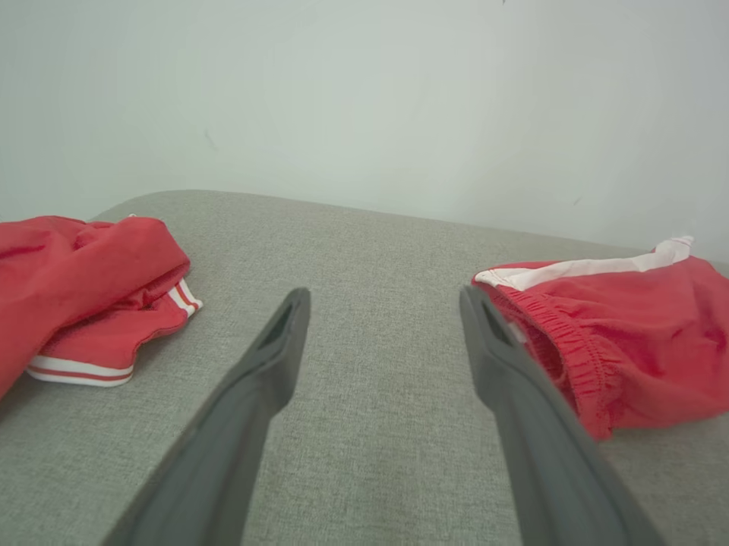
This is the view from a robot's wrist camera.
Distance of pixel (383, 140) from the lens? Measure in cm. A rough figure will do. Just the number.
56
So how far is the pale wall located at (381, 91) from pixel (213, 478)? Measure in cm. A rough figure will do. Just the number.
55
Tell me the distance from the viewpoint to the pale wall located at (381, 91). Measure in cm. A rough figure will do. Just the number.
53
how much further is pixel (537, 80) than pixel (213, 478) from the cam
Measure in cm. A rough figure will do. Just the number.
43
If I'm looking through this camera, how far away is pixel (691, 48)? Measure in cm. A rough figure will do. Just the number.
45
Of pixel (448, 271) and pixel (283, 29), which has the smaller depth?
pixel (448, 271)
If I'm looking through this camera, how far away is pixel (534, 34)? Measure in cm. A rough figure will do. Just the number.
47
